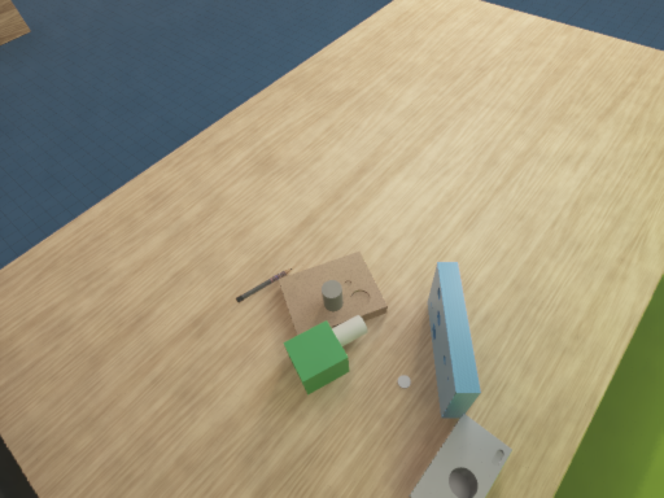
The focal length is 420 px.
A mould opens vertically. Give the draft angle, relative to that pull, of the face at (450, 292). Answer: 90 degrees
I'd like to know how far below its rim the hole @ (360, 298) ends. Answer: 0.2 inches
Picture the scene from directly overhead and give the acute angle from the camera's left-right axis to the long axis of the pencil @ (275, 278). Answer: 34 degrees
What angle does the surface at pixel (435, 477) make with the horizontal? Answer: 0 degrees
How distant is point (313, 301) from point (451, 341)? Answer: 9.4 inches
